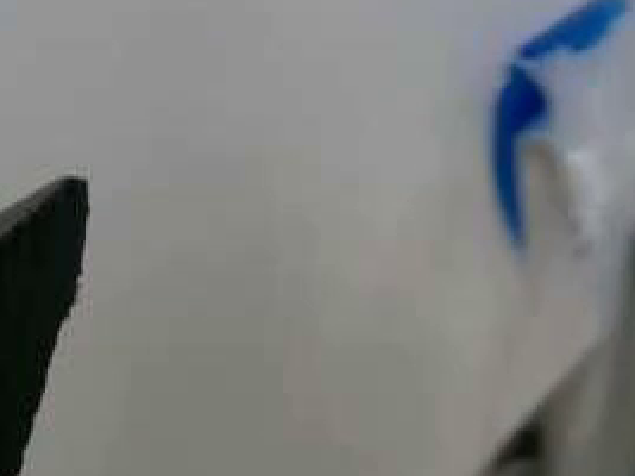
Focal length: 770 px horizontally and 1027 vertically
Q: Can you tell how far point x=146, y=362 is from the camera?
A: roughly 48.2 cm
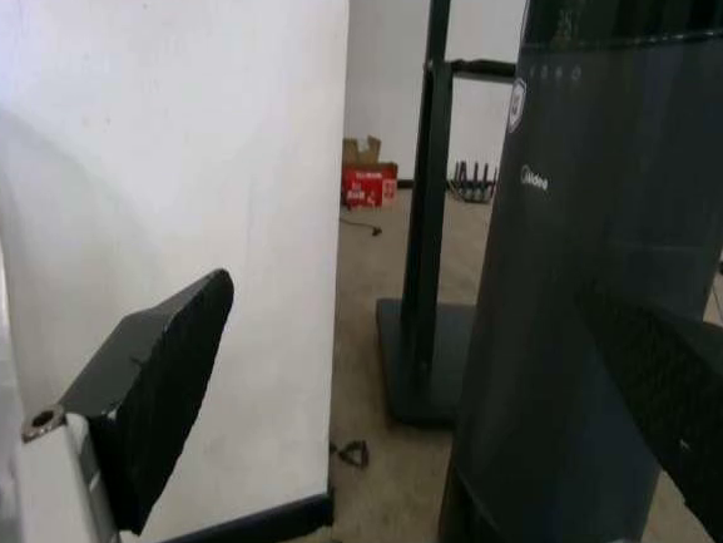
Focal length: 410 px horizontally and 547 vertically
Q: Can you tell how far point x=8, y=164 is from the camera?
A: roughly 39.7 cm
